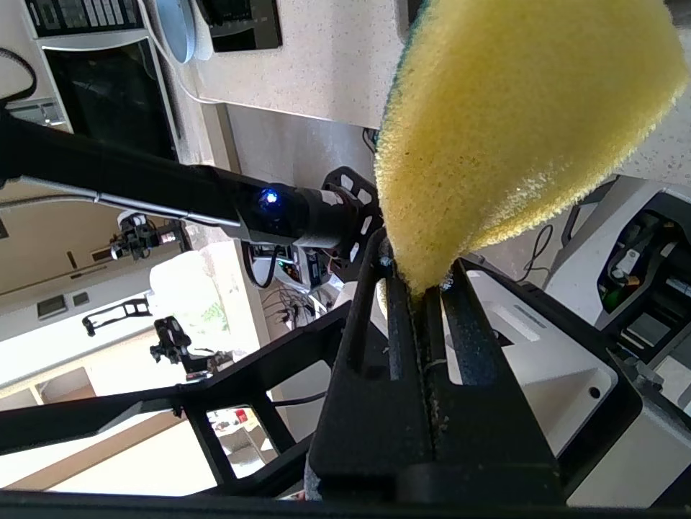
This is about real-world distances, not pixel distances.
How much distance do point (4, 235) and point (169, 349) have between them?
1.42 metres

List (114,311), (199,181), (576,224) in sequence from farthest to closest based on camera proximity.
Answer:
(114,311) → (576,224) → (199,181)

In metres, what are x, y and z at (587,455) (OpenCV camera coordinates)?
(0.237, 0.192, 0.445)

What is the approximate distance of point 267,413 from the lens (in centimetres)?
32.7

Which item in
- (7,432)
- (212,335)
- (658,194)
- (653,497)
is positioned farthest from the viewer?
(212,335)

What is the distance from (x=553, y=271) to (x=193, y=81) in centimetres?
103.5

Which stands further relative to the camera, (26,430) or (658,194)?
(658,194)

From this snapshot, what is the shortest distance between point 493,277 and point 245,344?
1.31 meters

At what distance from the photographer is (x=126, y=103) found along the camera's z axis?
4.396 feet

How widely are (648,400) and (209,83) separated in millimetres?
1038

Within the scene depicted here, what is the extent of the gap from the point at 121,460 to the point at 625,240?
150.38 inches

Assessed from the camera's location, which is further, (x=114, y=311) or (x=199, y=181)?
(x=114, y=311)

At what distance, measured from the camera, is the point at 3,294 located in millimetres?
3144

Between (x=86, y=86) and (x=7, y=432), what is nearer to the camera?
(x=7, y=432)

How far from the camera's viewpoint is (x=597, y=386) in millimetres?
438

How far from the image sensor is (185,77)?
119.2cm

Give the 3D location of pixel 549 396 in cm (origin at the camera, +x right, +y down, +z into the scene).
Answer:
(17.8, 11.9, 40.0)

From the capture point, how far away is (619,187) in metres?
0.99

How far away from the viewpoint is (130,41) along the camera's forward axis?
1.22 metres

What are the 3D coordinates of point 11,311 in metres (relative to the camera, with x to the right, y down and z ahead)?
(-2.118, 0.327, 3.052)

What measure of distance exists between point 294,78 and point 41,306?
10.103ft

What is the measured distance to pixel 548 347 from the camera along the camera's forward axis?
43.2 cm

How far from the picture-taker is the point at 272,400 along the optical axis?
347 millimetres
